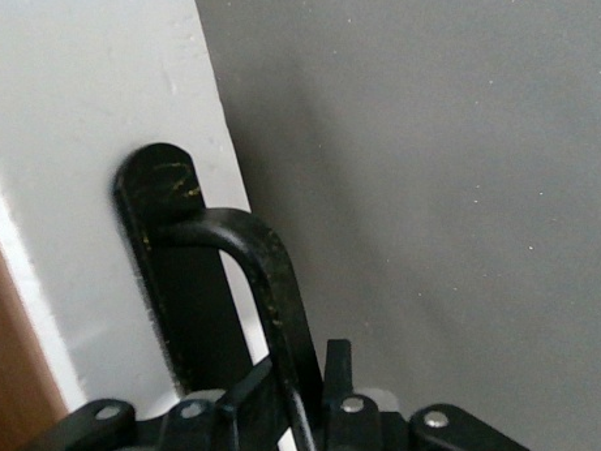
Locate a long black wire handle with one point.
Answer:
[261,273]

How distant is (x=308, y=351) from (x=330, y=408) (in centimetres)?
2.2

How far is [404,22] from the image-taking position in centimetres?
25.5

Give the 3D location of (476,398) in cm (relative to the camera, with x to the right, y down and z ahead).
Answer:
(11.4, 11.2, 32.3)

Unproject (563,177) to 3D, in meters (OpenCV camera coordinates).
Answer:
(0.137, -0.025, 0.252)

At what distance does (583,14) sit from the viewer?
222mm

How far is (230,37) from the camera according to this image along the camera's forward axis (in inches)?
11.69

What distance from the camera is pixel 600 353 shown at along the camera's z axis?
11.02 inches

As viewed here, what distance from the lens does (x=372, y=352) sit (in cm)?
34.2

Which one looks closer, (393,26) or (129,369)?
(129,369)

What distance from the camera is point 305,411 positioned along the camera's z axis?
139 mm

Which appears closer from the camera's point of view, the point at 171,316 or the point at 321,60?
the point at 171,316

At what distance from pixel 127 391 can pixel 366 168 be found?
0.619 feet

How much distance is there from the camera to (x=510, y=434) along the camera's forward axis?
0.325m

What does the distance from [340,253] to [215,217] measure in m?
0.182

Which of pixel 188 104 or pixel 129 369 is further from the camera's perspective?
pixel 188 104

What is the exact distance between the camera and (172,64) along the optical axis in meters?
0.168
